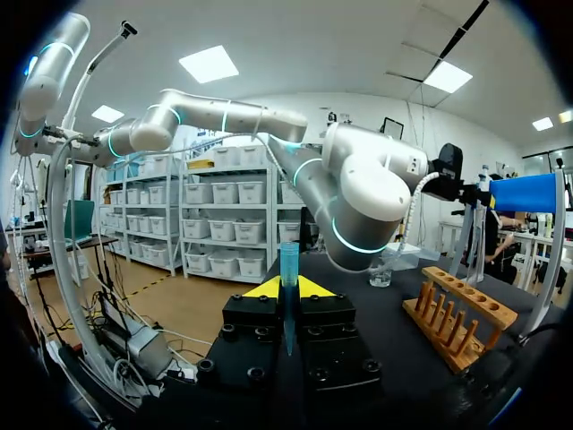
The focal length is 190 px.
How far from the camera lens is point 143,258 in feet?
7.141

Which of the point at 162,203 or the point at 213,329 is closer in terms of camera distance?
the point at 213,329

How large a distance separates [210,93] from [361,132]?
2890mm

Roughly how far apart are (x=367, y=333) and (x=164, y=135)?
628 millimetres

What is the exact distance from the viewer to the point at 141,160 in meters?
2.429

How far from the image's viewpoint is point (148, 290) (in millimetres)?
1537

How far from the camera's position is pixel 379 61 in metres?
1.507

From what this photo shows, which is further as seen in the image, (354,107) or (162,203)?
(354,107)

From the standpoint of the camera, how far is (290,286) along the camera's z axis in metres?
0.107

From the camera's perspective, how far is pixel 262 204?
196.0cm

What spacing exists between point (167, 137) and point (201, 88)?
8.220ft

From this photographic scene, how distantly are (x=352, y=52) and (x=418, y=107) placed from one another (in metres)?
1.562

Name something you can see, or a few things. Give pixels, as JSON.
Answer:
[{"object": "tube", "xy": [289, 264]}]

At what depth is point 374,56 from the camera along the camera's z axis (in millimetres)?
1453

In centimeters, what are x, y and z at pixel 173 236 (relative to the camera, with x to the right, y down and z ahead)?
(-154.6, 35.0, 214.8)

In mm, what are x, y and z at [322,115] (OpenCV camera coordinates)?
(454, -1309, 2364)

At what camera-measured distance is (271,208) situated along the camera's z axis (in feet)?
6.345
